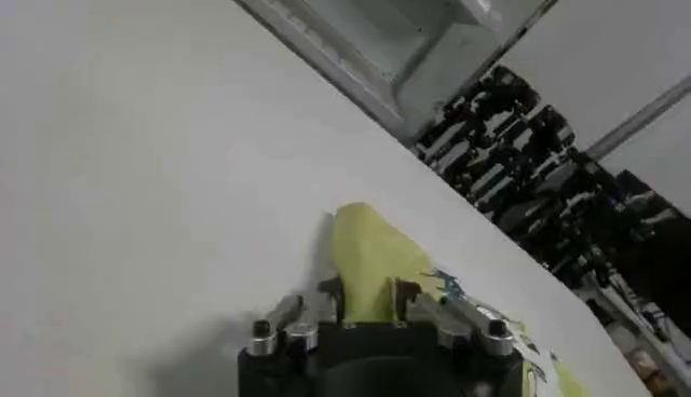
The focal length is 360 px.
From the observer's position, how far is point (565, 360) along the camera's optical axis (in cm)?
45.0

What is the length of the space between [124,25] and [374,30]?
3.737 feet

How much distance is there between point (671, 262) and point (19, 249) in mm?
2036

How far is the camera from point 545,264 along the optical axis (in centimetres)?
135.0

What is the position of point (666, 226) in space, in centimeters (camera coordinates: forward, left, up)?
(153.9, -139.3, -10.0)

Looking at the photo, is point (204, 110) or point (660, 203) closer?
point (204, 110)

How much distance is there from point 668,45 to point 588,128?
0.423m

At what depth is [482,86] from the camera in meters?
1.277

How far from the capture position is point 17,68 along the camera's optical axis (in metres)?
0.171

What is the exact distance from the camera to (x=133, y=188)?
0.564ft

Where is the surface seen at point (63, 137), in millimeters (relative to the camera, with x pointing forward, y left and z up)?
(163, 131, 30)

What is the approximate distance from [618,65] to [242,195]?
1938 millimetres

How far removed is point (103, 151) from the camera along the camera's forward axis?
0.570ft

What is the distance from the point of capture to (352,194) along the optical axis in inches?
13.30

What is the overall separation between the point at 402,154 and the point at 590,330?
19.80 inches

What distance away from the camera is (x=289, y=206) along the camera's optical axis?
0.255 metres

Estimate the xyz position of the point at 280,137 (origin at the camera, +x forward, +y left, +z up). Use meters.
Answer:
(0.313, 0.058, 0.058)

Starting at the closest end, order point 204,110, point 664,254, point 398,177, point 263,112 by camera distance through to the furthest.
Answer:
point 204,110
point 263,112
point 398,177
point 664,254

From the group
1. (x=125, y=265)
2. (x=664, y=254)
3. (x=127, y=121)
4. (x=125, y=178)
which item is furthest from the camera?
(x=664, y=254)

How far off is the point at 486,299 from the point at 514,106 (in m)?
0.883

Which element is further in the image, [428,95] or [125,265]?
[428,95]

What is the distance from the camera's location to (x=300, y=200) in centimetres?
27.1

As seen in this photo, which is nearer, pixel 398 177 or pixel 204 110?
pixel 204 110
